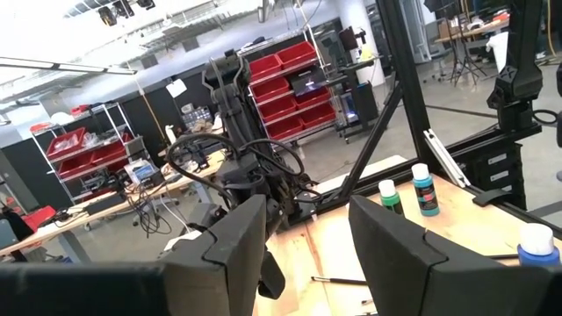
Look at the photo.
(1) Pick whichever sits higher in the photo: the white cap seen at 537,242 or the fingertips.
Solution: The fingertips.
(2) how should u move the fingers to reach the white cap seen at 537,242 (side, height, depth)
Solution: Right by 24.9 cm; down by 12.2 cm; forward by 14.6 cm.
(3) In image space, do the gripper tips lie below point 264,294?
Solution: No.
